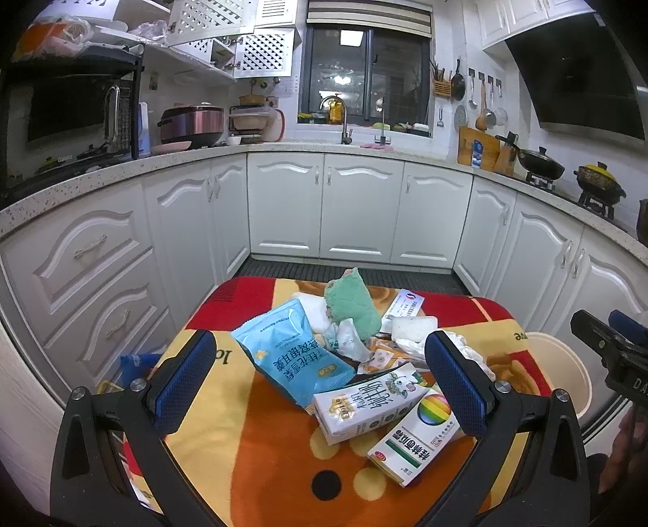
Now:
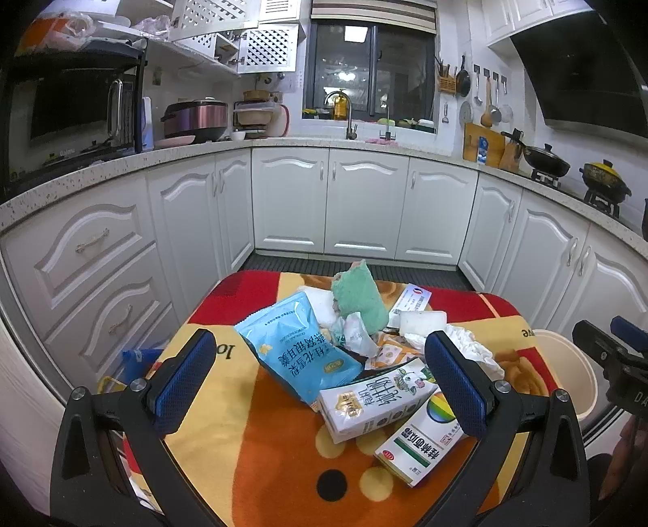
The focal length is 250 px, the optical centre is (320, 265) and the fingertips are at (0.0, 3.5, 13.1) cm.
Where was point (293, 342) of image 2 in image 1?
[287, 348]
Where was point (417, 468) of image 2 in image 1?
[408, 469]
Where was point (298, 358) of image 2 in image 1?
[293, 363]
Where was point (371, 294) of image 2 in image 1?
[362, 300]
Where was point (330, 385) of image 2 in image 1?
[324, 389]
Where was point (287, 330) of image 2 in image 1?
[282, 336]
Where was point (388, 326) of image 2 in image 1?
[380, 331]
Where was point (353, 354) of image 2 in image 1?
[346, 359]
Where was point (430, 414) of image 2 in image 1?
[421, 417]
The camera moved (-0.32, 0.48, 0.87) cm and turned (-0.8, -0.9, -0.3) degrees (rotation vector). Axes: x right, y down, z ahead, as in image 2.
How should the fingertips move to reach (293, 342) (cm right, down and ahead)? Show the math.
Match in image 1: (287, 348)
Lens distortion: small
Corrected for the turn = (287, 348) rotated by (0.8, 0.9, 0.3) degrees = (291, 344)
Parallax in x = 291 − 293 = -2 px, too small to triangulate
Estimated depth ≈ 24.0 cm
Right of the camera ≈ -2.7 cm
Down from the camera ≈ 7.7 cm
Offset = (right, down, depth) − fingertips = (-2.7, 7.7, 24.0) − (0.0, 3.5, 13.1) = (-2.7, 4.2, 10.9) cm
Would closing now pinch that exact spot? no
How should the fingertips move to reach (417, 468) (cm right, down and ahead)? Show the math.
Match in image 1: (408, 469)
Lens distortion: too large to triangulate
Estimated depth ≈ 14.2 cm
Right of the camera ≈ 7.9 cm
Down from the camera ≈ 16.7 cm
Offset = (right, down, depth) − fingertips = (7.9, 16.7, 14.2) − (0.0, 3.5, 13.1) = (7.9, 13.2, 1.1) cm
Would closing now pinch that exact spot? no
